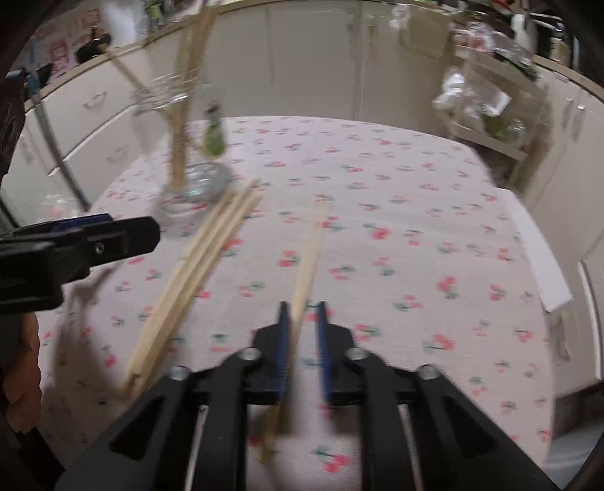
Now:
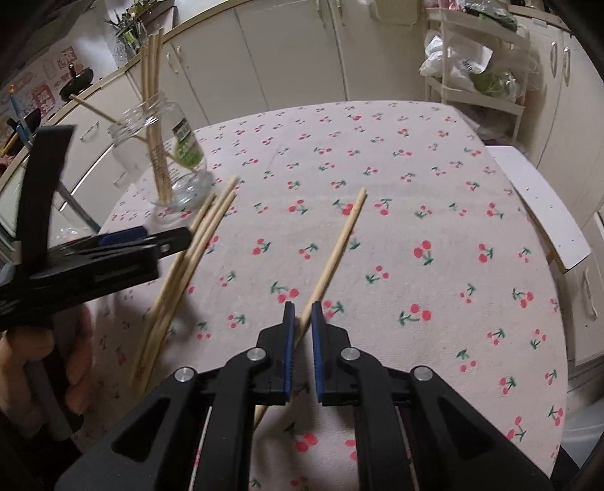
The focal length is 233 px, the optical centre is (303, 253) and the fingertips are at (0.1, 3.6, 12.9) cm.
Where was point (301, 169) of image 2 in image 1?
[330, 184]
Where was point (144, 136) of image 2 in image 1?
[170, 112]
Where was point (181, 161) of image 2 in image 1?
[207, 147]
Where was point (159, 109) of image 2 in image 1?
[195, 86]
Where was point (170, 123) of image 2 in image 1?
[202, 104]
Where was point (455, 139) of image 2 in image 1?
[474, 182]
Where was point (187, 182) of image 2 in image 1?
[202, 172]
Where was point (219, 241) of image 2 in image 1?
[240, 245]
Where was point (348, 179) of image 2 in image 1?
[377, 203]
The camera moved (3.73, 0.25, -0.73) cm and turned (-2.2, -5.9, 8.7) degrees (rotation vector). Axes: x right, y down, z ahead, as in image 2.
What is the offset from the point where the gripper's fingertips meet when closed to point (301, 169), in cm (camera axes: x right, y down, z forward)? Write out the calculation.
In image 1: (330, 184)
Lens distortion: small
With the camera's turn undone = (330, 184) rotated by (2.2, 5.9, -8.7) degrees = (343, 168)
Disparity in x = 343 - 301 = 42 px
Pixels from centre = 343 - 303 = 40 px
Depth = (focal length * move right - pixels from centre * move ahead) / disparity = (233 * 3.73 - 40 * (-0.73)) / 42 = (869.09 - (-29.2)) / 42 = 898.29 / 42 = 21.4 cm
Right of the camera ≈ -0.2 cm
Down from the camera ≈ -8.1 cm
Offset = (right, down, depth) - fingertips = (-0.2, -8.1, 21.4) - (0.1, 3.6, 12.9) = (-0.3, -11.7, 8.5) cm
Is that point where the fingertips would close? no
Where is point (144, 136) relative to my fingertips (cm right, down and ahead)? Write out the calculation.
In image 1: (170, 112)
Lens distortion: too large to triangulate
Estimated depth ≈ 15.0 cm
Right of the camera ≈ -14.1 cm
Down from the camera ≈ -10.3 cm
Offset = (right, down, depth) - fingertips = (-14.1, -10.3, 15.0) - (0.1, 3.6, 12.9) = (-14.2, -13.9, 2.1) cm
Is that point where the fingertips would close? no
